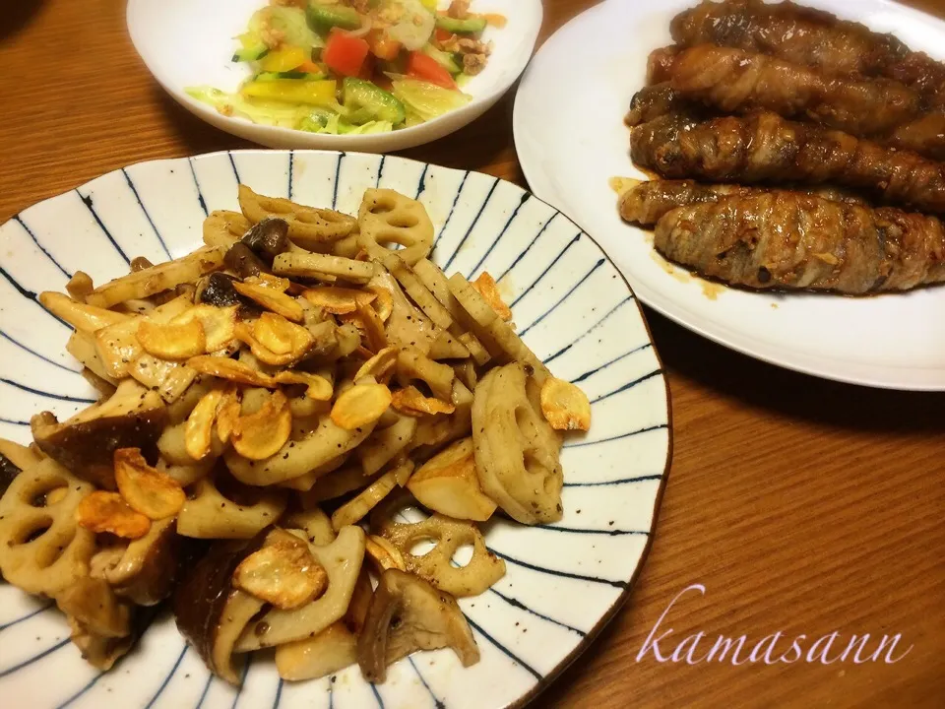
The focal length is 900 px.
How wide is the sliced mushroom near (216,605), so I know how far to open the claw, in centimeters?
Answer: 2.4 cm.
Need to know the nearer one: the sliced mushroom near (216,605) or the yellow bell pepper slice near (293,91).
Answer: The sliced mushroom.
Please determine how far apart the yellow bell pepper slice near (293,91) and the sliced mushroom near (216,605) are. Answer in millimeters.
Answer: 278 mm.
